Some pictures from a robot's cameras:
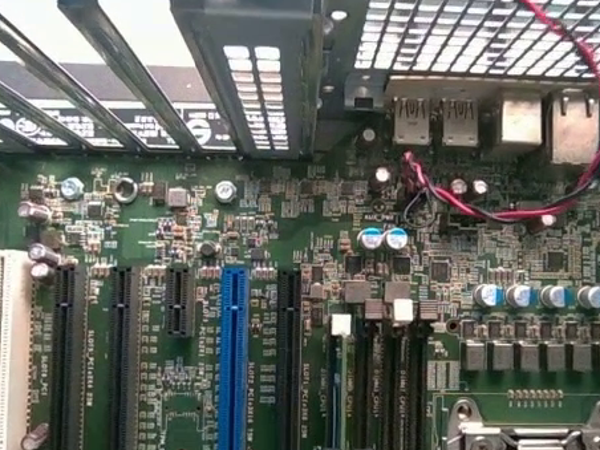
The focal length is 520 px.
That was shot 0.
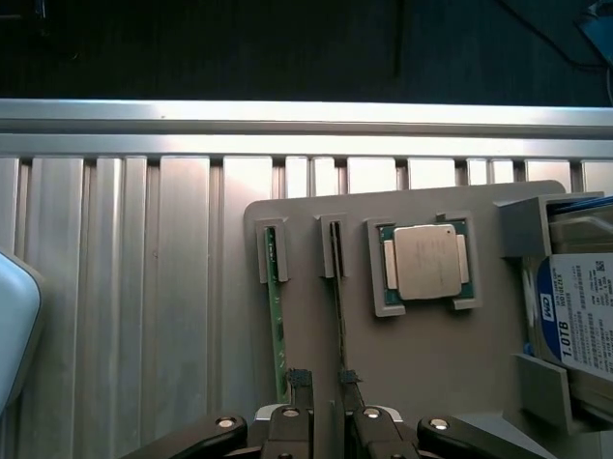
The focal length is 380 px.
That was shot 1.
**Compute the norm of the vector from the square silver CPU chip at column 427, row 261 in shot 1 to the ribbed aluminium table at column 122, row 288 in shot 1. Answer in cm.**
18.7 centimetres

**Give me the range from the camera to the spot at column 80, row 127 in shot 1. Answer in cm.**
24.3 centimetres

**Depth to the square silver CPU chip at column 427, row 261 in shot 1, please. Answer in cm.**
22.3 centimetres

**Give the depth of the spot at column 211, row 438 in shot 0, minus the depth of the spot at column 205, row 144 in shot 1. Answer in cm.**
-5.2 centimetres

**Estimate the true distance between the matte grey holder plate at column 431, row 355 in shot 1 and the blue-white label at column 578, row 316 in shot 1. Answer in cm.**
8.1 centimetres

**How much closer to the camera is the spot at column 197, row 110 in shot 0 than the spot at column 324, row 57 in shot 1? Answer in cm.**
99.1 centimetres

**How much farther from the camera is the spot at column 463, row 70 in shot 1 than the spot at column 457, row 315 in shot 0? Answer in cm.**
98.1 centimetres

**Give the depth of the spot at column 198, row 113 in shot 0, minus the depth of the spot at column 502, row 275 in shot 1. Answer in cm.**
-7.7 centimetres

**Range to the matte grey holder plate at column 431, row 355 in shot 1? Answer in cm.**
23.1 centimetres

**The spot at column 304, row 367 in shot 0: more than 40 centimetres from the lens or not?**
Nope

